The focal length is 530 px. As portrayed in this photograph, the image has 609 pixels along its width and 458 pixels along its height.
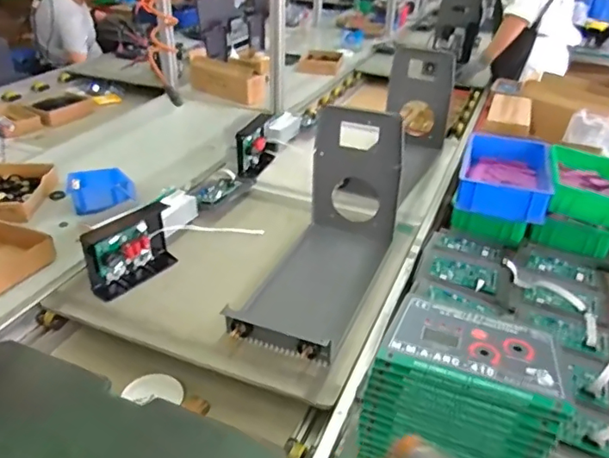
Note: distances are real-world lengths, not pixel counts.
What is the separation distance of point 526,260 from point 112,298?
85.9 cm

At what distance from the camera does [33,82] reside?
212.5 centimetres

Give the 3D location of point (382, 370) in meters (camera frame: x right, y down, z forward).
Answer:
(0.086, 0.156, 0.591)

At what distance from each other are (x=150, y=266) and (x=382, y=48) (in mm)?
1987

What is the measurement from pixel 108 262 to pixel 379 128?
1.953ft

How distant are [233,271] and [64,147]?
80.7 centimetres

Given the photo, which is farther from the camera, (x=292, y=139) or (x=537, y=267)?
(x=292, y=139)

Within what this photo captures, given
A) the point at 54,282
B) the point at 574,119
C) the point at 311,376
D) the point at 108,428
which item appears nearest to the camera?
the point at 108,428

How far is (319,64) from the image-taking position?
2425 mm

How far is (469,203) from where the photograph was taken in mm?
1199

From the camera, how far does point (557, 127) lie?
1.699 metres

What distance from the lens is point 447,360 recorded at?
566 mm

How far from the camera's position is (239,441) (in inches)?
28.85

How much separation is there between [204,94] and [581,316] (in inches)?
64.30

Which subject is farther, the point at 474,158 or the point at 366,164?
the point at 474,158

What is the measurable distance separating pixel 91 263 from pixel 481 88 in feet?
5.840

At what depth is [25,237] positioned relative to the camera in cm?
117.1

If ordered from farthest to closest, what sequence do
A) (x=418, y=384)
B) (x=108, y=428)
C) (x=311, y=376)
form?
1. (x=311, y=376)
2. (x=108, y=428)
3. (x=418, y=384)

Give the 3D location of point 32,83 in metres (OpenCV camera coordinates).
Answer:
(-1.080, -0.578, 2.121)

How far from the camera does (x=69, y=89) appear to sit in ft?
7.273

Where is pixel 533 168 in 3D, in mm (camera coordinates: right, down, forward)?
(598, -157, 1391)

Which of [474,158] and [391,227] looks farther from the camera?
[474,158]

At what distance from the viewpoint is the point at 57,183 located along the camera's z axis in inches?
52.42
